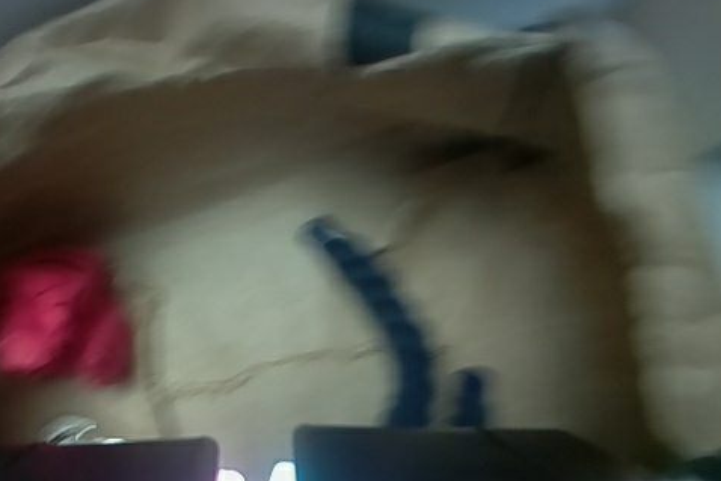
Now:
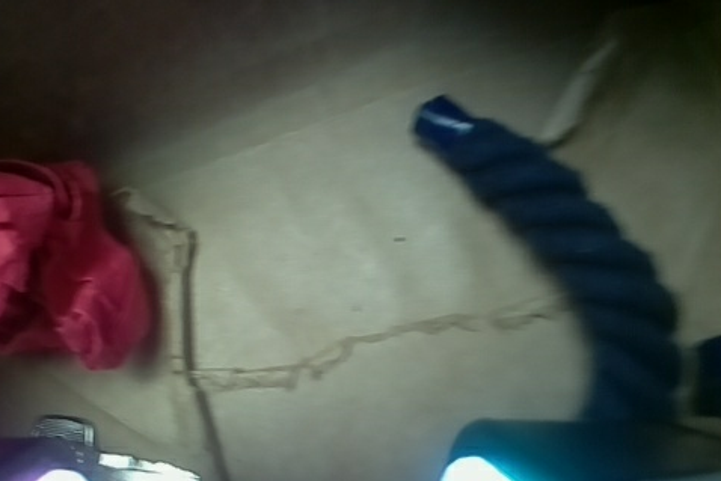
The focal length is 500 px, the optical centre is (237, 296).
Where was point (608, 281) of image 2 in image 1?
[400, 338]
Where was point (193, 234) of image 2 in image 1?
[161, 293]
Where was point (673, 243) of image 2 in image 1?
[448, 312]
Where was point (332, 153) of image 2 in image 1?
[251, 245]
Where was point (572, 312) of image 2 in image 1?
[383, 353]
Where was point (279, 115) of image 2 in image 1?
[218, 217]
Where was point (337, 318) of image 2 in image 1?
[250, 351]
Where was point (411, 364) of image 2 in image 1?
[293, 380]
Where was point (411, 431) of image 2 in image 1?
[292, 420]
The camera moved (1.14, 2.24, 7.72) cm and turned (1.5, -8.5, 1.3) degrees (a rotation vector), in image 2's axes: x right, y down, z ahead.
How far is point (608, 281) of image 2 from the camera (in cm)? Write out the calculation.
In image 1: (400, 338)
Lens distortion: too large to triangulate
Depth ≈ 10.2 cm
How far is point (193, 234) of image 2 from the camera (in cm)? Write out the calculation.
In image 1: (161, 293)
Lens distortion: small
Without the rotation = (161, 293) rotated by (-1.5, 8.5, -1.3) degrees = (236, 307)
Parallax in y = 307 - 234 = 73 px
Pixels from centre = 307 - 296 = 11 px
Depth = (focal length · move down - pixels from centre · move ahead) / parallax = (500 · 2.24 - 11 · 7.72) / 73 = (1120 - 84.92) / 73 = 1035.08 / 73 = 14.2 cm
